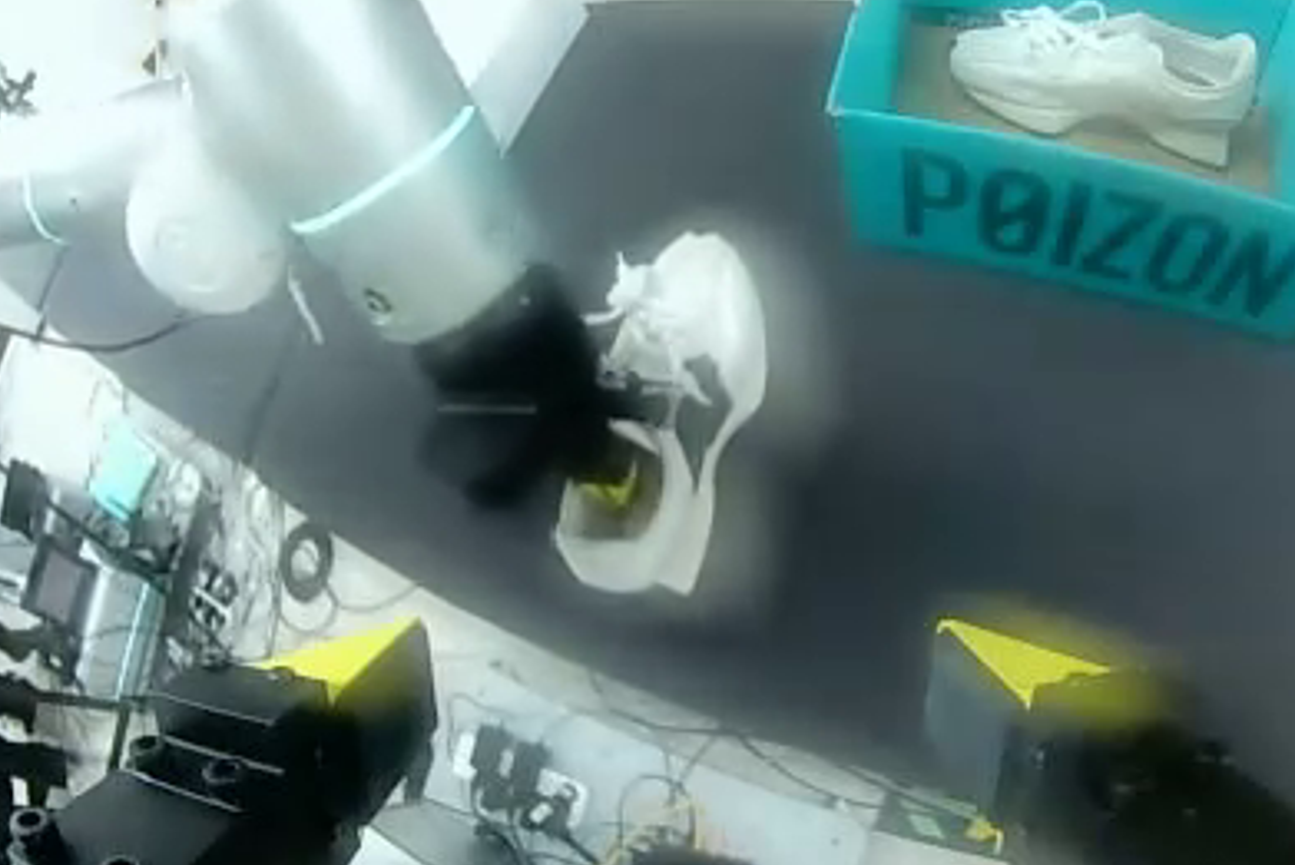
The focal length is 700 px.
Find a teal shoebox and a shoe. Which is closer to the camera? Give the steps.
Teal shoebox: pixel (1246, 246), depth ≈ 35.9 cm
Shoe: pixel (687, 352), depth ≈ 49.8 cm
Compare the depths: 35.9 < 49.8
Answer: teal shoebox
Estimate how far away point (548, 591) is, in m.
0.536
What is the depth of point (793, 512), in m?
0.504
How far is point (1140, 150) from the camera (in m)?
0.512
